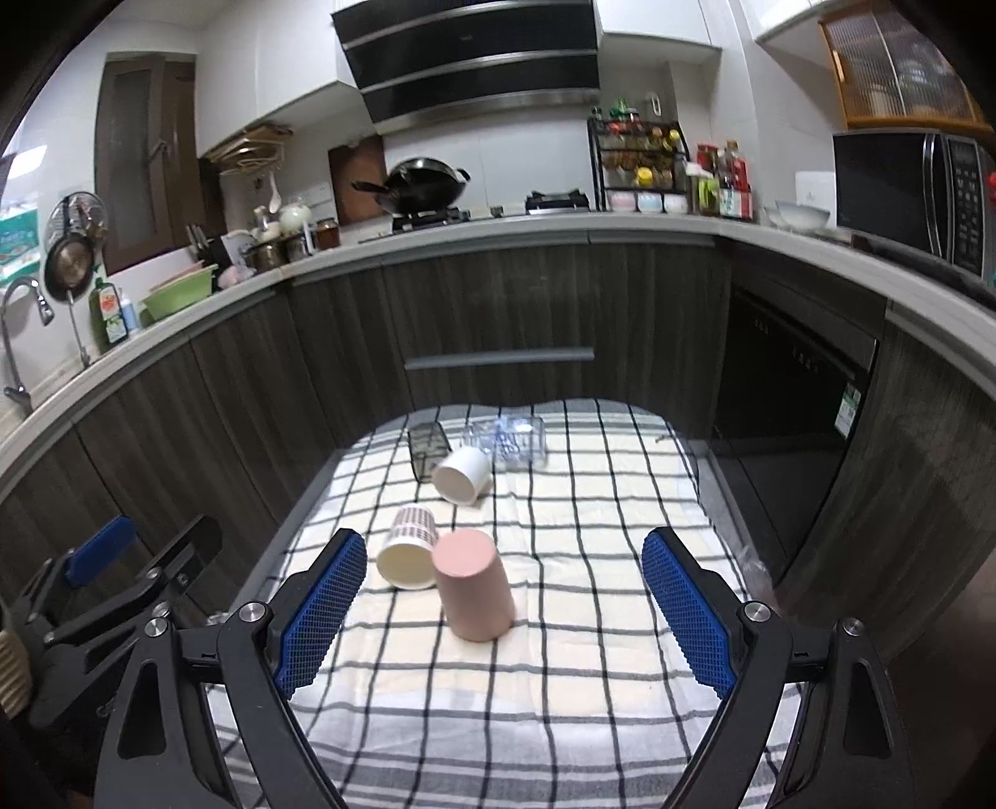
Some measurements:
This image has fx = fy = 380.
For the pink cup @ 472,580 versus the wok in the camera frame, the vertical direction is down.
the pink cup @ 472,580 is the destination; in depth from the camera, the white cup @ 461,476 goes closer
Pushing the wok to the white cup @ 461,476 moves it, in depth from the camera, closer
Looking at the image, the wok is positioned relative to the white cup @ 461,476 in this vertical direction: up.
